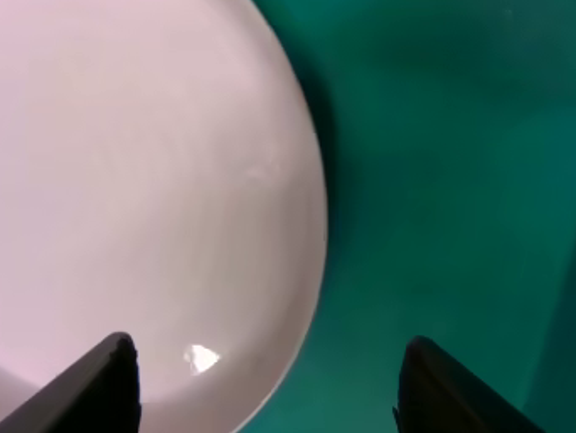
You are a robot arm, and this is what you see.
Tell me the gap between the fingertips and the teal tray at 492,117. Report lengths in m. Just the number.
0.096
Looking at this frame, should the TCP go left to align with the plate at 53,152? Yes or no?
yes
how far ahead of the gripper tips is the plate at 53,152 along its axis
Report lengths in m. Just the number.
0.099
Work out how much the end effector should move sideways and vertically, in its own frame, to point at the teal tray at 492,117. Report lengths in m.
right by 0.062; up by 0.021
